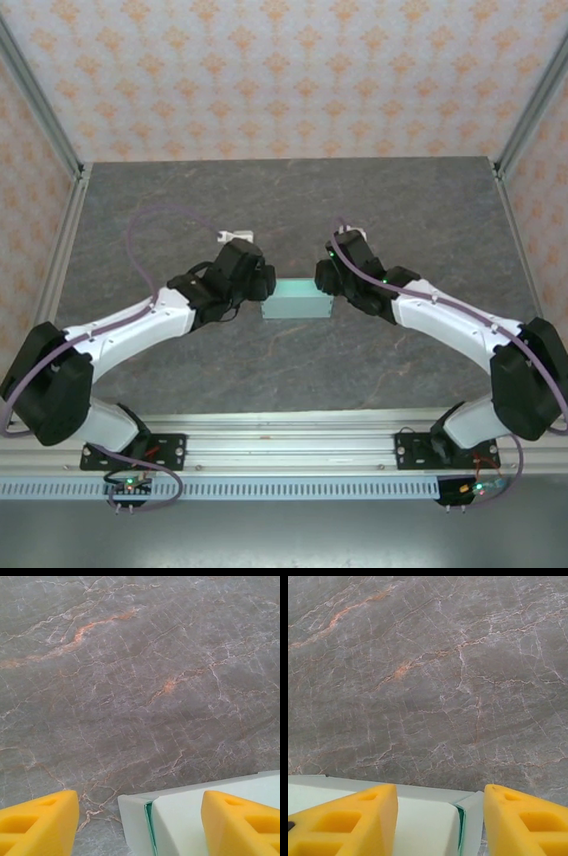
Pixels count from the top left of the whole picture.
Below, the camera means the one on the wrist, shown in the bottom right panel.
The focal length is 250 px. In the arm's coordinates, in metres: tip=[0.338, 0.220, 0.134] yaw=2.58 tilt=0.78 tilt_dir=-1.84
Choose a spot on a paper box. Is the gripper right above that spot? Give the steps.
Paper box: pixel (297, 797)
Spot straight below the gripper: (481, 784)
Offset right in the image ≈ -0.087 m
Offset up in the image ≈ -0.004 m
Image right, in the arm's axes = (cos(yaw), sin(yaw)) = (cos(2.58), sin(2.58)) = (-0.846, 0.533)
Image up, in the arm's axes = (-sin(yaw), cos(yaw)) = (-0.533, -0.846)
Move = offset right · image right + offset up · image up = -0.087 · (-0.846, 0.533) + (-0.004) · (-0.533, -0.846) = (0.076, -0.043) m
Goal = tip + move = (0.338, 0.220) + (0.076, -0.043) = (0.414, 0.177) m
Length of the move = √(0.076² + (-0.043)²) = 0.087 m
Lined up (within 0.02 m)? 0.087 ≥ 0.02, so no
